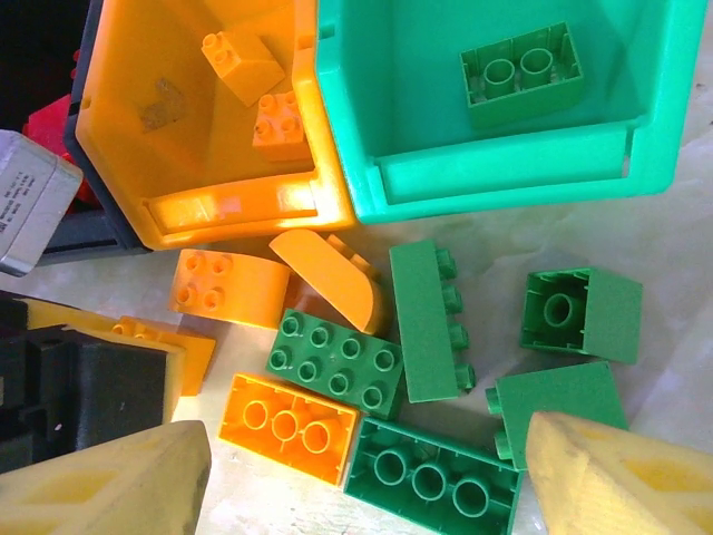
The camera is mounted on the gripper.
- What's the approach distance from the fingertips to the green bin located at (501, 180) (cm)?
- approximately 9.8 centimetres
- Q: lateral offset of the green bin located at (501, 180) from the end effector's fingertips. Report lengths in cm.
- right: 5.3 centimetres
